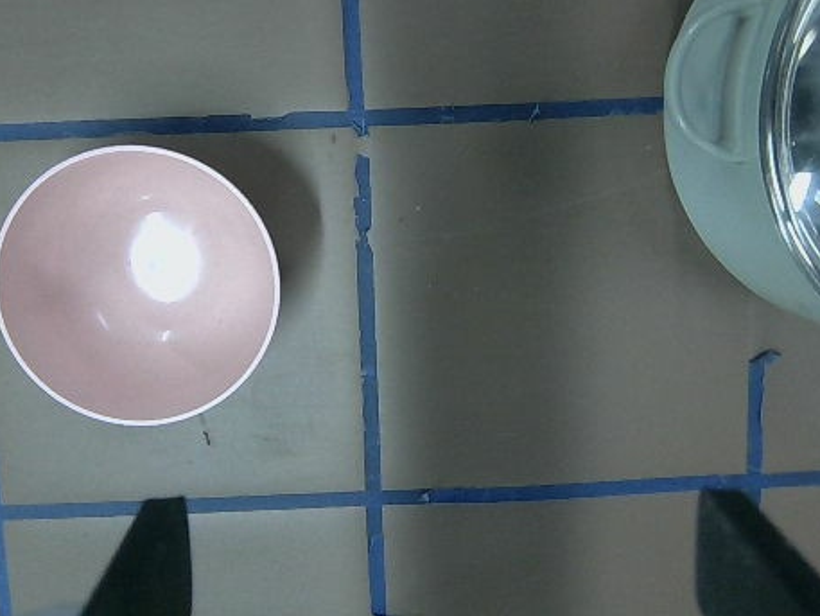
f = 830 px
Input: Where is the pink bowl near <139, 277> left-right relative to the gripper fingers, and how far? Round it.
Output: left: 15 cm
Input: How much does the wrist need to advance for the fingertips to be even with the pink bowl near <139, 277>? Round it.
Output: 33 cm
